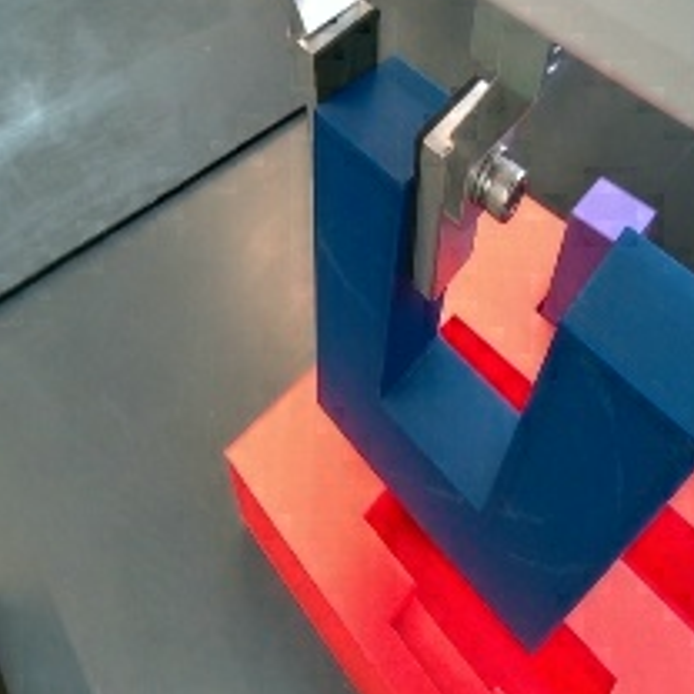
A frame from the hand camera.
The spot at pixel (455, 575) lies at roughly 10.3 inches from the camera.
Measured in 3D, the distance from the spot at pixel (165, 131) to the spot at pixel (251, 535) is 10.6 inches.
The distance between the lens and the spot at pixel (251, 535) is 11.2 inches.
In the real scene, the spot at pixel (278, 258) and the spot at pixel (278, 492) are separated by 7.3 inches, point to point.
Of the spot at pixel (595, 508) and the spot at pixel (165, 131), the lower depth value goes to the spot at pixel (595, 508).
